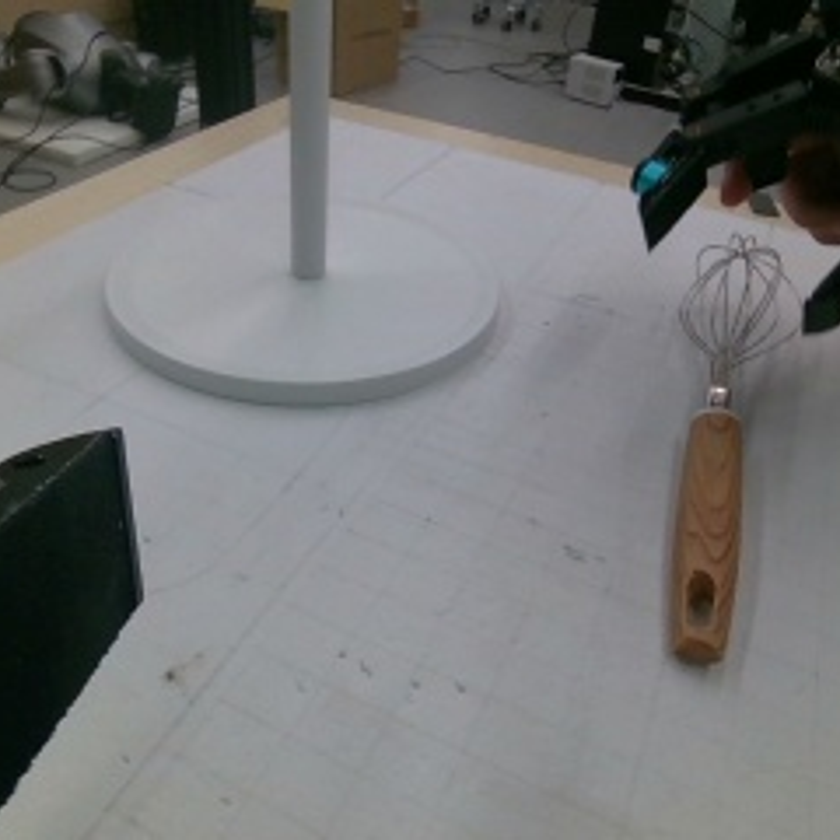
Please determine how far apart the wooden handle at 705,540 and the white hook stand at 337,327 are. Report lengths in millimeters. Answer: 198 millimeters
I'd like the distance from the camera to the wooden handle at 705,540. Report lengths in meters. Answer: 0.273 meters
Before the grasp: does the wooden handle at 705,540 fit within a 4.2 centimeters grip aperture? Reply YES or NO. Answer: YES
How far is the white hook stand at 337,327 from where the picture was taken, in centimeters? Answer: 37.5 centimeters
